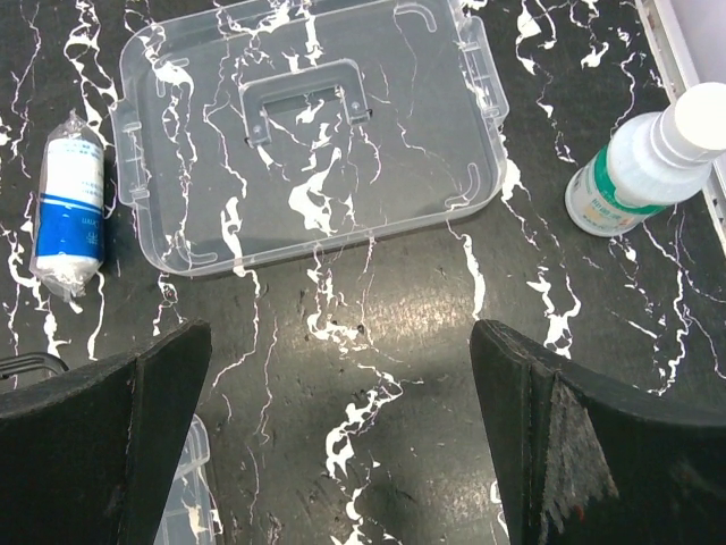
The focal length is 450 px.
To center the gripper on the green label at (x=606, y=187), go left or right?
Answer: Right.
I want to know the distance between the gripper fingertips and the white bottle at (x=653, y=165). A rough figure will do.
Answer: Approx. 0.16 m.
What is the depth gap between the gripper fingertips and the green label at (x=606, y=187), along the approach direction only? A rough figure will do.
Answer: Approx. 0.09 m.
